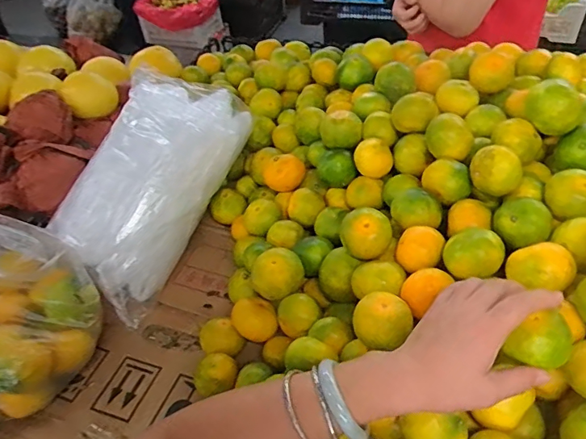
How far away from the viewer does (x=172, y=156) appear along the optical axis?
66.0 cm

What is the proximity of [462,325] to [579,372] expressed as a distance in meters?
0.131

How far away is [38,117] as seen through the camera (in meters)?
0.742

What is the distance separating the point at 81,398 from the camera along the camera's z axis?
0.598 m

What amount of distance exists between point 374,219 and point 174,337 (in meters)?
0.325

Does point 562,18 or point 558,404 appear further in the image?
point 562,18

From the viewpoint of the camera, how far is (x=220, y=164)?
0.701m

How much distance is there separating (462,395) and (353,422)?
8.3cm

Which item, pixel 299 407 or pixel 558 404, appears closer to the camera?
pixel 299 407

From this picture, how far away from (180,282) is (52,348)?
209 millimetres

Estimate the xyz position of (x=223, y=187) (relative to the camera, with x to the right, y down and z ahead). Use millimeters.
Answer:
(-114, -53, 778)

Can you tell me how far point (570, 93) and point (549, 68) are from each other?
19.4 centimetres

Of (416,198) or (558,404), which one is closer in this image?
(558,404)

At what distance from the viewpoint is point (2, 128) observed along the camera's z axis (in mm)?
723

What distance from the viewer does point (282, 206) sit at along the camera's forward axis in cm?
67.6

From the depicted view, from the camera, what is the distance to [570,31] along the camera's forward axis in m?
2.162

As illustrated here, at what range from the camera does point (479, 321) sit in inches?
14.06

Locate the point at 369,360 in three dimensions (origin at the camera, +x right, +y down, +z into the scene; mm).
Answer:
(61, 112, 373)

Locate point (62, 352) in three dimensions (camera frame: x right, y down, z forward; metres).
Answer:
(-0.266, 0.153, 0.542)

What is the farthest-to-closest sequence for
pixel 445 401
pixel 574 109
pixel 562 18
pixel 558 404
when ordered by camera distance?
1. pixel 562 18
2. pixel 574 109
3. pixel 558 404
4. pixel 445 401

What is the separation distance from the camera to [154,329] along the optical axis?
0.660 metres

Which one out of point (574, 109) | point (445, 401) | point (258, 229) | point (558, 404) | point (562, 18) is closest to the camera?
point (445, 401)

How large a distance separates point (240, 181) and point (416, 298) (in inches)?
16.18
